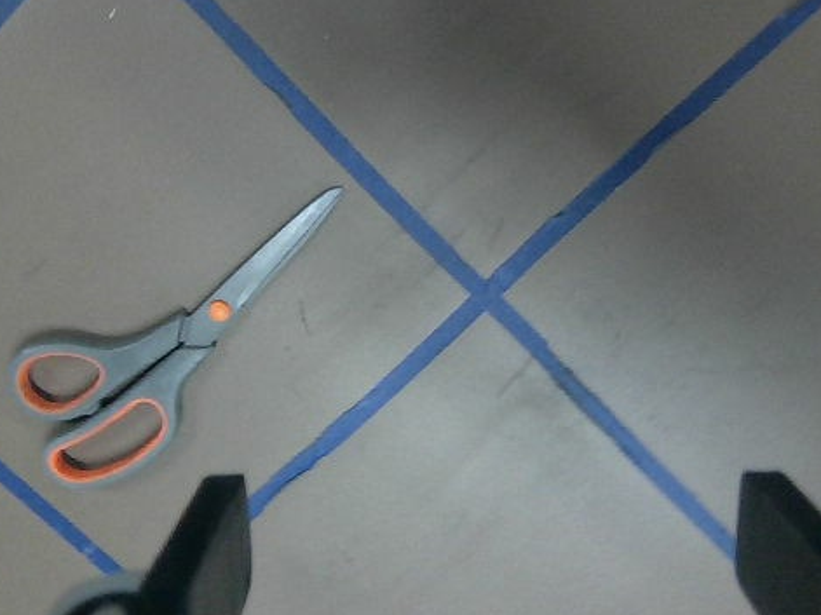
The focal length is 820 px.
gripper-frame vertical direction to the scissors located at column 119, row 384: down
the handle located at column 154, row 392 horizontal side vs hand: left
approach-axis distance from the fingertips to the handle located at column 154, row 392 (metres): 0.218
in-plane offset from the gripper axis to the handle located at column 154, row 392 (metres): left: 0.150; down: 0.059
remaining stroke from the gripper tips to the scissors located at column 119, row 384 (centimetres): 21.8
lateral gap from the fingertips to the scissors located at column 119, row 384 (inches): left: 6.5
